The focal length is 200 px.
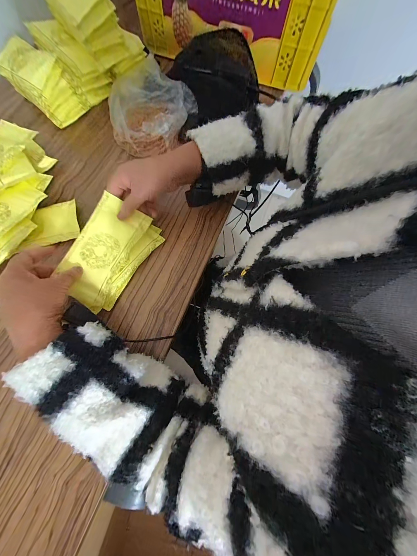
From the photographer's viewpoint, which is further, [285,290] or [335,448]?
[285,290]

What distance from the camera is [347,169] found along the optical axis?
0.186 metres

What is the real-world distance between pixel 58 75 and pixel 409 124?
1.909ft

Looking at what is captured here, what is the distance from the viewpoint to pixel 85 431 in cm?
20.3

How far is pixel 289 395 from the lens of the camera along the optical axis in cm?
12.8

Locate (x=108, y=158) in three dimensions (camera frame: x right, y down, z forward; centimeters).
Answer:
(-22.0, -26.2, 44.5)

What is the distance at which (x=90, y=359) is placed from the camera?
0.217 metres

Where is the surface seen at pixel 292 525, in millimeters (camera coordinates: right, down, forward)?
(43, 126, 101)

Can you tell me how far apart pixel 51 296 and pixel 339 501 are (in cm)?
30.5

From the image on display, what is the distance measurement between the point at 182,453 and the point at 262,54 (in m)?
0.779

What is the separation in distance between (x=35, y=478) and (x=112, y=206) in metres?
0.402

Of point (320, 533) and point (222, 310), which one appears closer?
point (320, 533)

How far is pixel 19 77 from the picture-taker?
16.18 inches

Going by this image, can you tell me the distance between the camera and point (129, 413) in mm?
214

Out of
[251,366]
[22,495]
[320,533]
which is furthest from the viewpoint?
[22,495]

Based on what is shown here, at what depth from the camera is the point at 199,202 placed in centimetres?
36.9

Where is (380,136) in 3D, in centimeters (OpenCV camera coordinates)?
(13.5, -11.0, 16.0)

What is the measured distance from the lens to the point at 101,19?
0.382m

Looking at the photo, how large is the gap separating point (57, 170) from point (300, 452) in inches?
23.08

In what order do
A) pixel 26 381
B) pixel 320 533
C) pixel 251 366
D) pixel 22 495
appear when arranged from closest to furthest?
pixel 320 533
pixel 251 366
pixel 26 381
pixel 22 495

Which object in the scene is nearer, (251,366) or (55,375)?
(251,366)

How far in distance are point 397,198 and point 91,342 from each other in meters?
0.316

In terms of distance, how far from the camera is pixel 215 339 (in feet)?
0.731
